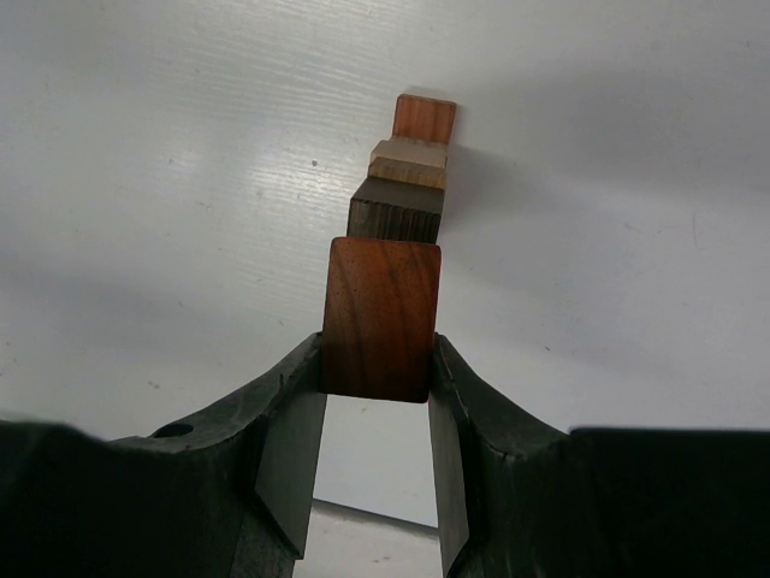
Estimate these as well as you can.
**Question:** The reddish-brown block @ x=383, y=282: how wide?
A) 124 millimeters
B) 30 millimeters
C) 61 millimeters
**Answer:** B

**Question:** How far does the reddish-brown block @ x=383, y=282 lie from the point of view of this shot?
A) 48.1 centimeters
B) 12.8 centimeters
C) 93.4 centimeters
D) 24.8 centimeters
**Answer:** B

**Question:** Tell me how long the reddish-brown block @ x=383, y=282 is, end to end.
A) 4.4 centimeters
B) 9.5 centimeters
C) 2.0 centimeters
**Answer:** A

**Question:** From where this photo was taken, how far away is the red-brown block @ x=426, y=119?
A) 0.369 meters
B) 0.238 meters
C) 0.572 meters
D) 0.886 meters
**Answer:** B

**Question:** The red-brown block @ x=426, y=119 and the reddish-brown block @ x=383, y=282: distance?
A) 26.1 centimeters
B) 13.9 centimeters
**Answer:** B

